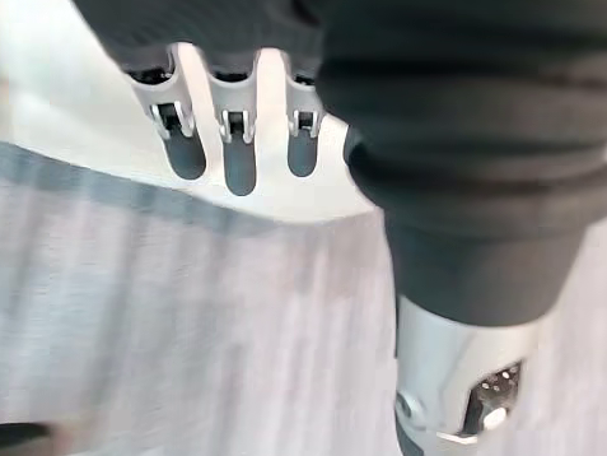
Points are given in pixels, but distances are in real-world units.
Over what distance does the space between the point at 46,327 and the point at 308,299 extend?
437mm

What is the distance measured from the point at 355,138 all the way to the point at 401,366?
59mm

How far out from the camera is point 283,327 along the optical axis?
2.370ft

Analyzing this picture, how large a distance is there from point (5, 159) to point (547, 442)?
144.5 centimetres

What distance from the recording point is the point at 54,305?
54.3 centimetres

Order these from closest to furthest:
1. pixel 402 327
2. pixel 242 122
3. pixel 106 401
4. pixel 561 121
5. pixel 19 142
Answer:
1. pixel 561 121
2. pixel 402 327
3. pixel 242 122
4. pixel 19 142
5. pixel 106 401

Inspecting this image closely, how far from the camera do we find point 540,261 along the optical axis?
0.060 m

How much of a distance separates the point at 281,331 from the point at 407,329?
665mm

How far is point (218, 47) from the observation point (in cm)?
7.5

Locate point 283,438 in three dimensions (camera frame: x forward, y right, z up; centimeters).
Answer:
(69.1, -3.9, -39.5)

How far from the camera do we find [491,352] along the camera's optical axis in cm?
7.3

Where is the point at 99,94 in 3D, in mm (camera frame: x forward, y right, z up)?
(321, -166, 107)

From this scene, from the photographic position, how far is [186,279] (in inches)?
25.25

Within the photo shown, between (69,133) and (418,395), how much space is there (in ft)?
1.395

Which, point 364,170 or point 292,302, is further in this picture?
point 292,302

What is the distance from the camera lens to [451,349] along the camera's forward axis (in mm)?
76

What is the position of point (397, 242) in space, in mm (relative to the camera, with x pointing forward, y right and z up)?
(74, 18, -3)

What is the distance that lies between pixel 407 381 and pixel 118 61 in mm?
110

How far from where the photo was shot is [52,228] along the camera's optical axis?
55.8 cm

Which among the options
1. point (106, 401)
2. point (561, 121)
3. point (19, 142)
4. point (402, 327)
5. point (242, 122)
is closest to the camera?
point (561, 121)

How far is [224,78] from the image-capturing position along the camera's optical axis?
6.03 inches

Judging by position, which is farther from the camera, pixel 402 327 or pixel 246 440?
pixel 246 440

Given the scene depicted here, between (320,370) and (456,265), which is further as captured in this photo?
(320,370)
